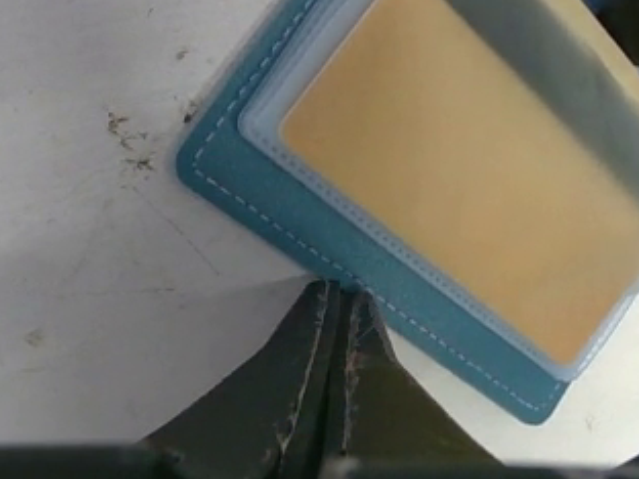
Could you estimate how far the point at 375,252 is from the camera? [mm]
149 millimetres or so.

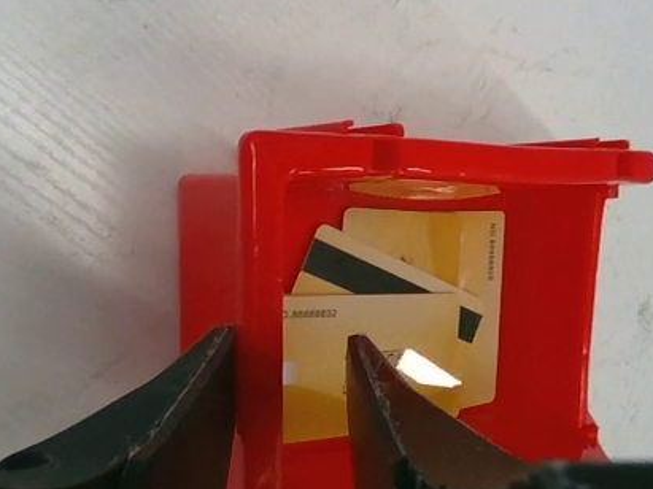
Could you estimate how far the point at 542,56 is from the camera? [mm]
280 millimetres or so.

